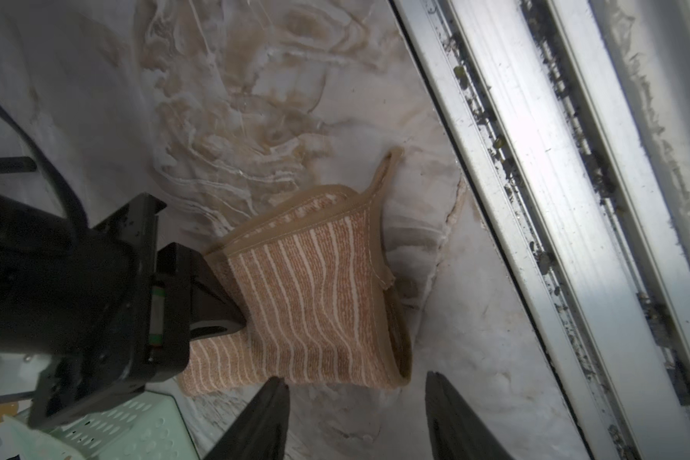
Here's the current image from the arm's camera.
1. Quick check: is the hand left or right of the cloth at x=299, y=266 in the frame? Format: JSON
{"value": "right"}
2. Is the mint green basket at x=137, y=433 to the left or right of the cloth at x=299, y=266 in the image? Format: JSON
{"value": "left"}
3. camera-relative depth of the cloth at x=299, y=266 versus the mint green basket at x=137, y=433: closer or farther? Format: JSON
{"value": "closer"}
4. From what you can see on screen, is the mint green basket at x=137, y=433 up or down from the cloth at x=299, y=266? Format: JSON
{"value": "down"}
